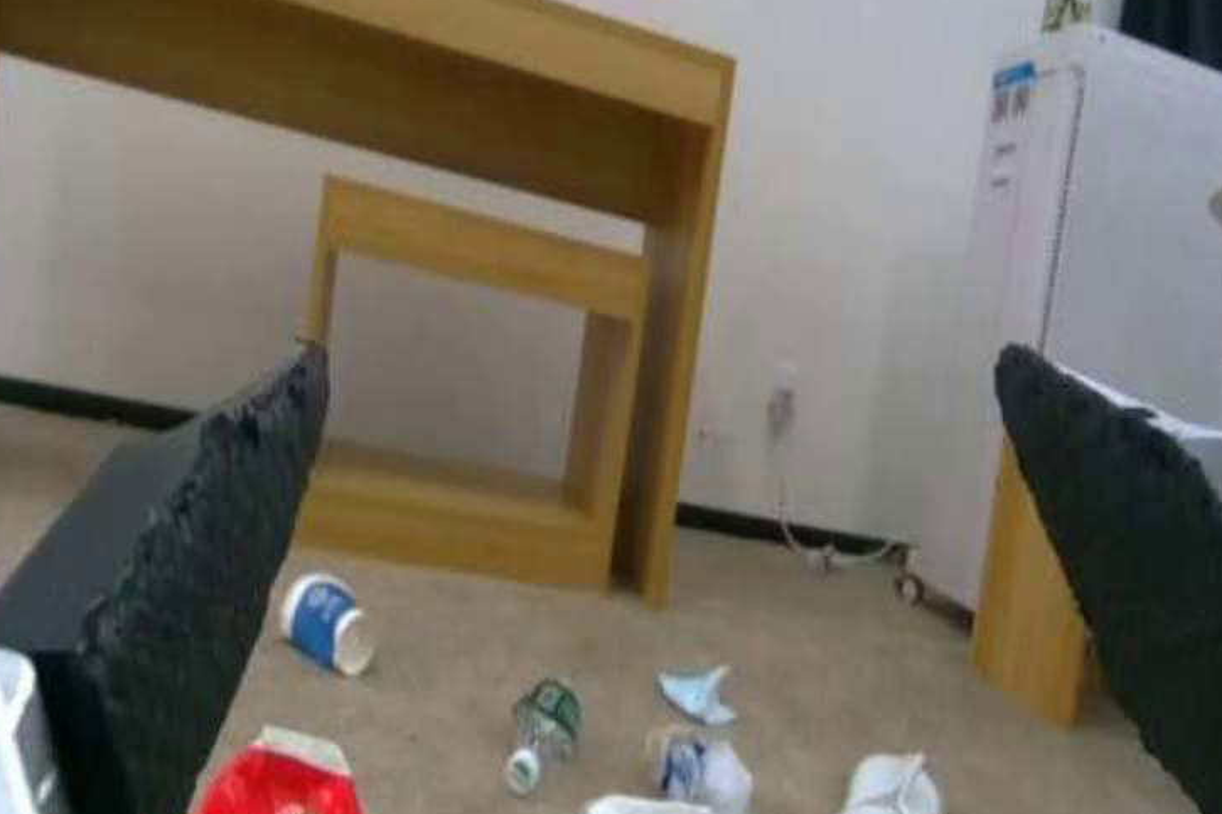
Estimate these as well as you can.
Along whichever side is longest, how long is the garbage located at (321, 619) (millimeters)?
approximately 133 mm

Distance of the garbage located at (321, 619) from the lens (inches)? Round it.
approximately 41 in

